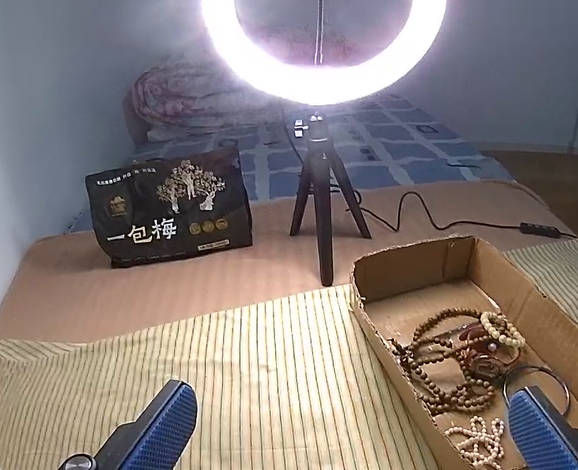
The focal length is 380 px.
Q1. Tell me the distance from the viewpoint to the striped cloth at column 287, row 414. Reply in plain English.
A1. Around 0.307 metres.

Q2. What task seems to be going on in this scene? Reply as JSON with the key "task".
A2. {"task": "picking up or sorting beaded jewellery in a cardboard box"}

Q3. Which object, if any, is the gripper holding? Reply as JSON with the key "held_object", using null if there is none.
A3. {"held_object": null}

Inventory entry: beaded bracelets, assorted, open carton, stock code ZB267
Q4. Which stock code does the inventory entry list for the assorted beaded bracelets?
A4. ZB267

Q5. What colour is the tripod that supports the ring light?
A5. Black

